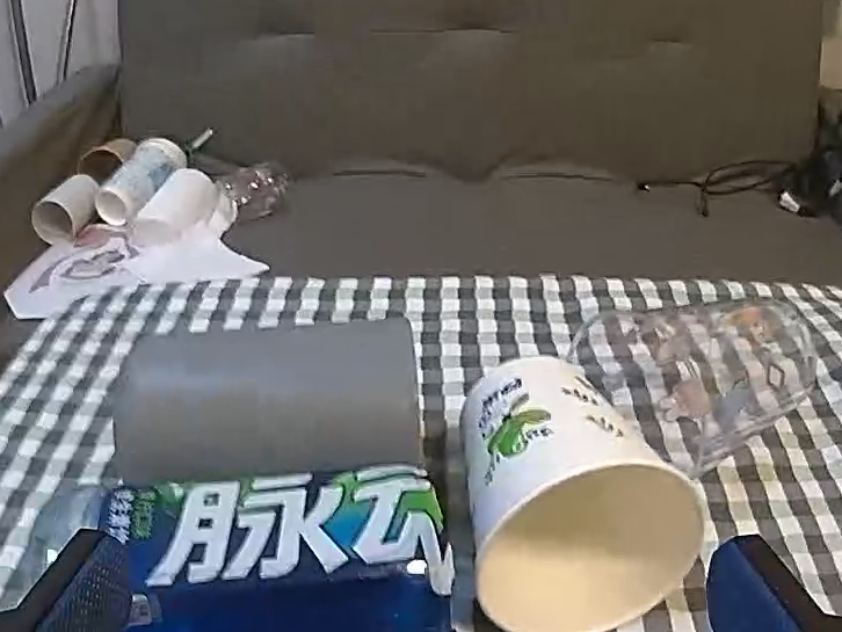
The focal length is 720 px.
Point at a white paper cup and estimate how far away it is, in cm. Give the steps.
Position in the image: (589, 524)
Endpoints: (471, 505), (695, 484)
Apparent size = sqrt((695 - 471)**2 + (505 - 484)**2) = 225 px
True size ~ 6.6 cm
Depth = focal length * true size / apparent size = 720 * 6.6 / 225 = 21.1 cm
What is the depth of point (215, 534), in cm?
17.0
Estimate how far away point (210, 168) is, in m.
1.061
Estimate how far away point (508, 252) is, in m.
0.880
